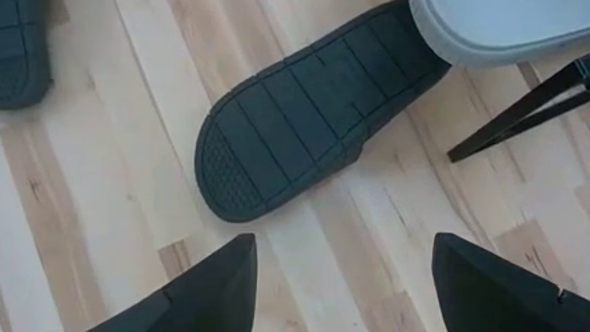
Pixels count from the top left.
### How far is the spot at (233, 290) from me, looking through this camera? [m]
0.081 m

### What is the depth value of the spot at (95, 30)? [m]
0.407 m

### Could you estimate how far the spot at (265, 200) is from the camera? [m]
0.326 m

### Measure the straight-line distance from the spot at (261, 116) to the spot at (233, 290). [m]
0.261 m

